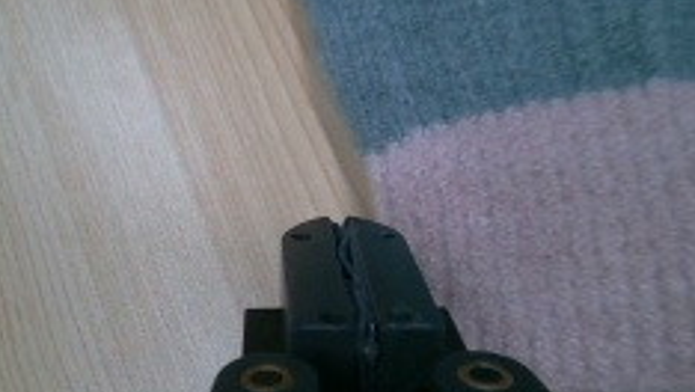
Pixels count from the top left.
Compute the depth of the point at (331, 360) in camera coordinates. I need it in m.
0.076 meters
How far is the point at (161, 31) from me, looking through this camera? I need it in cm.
13.8 centimeters
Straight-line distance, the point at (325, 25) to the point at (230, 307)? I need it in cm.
6.0 centimeters
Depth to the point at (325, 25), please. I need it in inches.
5.1 inches
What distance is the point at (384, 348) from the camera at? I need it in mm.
75 millimeters
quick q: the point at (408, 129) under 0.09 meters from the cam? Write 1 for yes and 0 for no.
0
